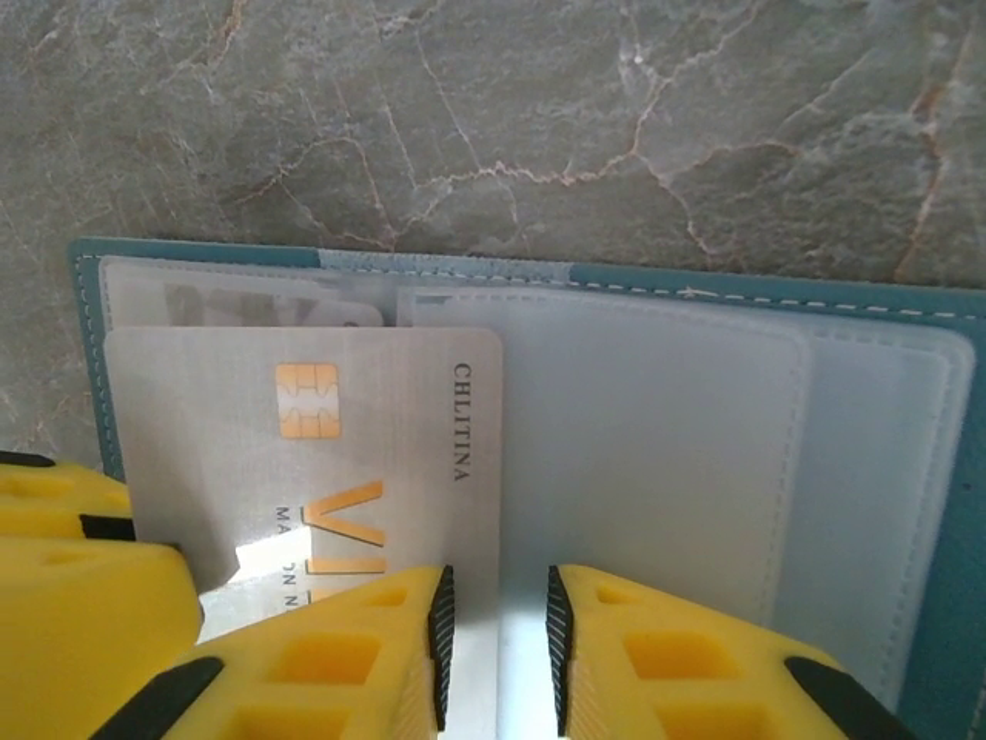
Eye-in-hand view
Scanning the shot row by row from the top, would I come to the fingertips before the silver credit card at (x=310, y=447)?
no
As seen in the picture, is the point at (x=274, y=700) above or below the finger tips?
below
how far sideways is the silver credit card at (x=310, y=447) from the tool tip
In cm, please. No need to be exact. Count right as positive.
-3
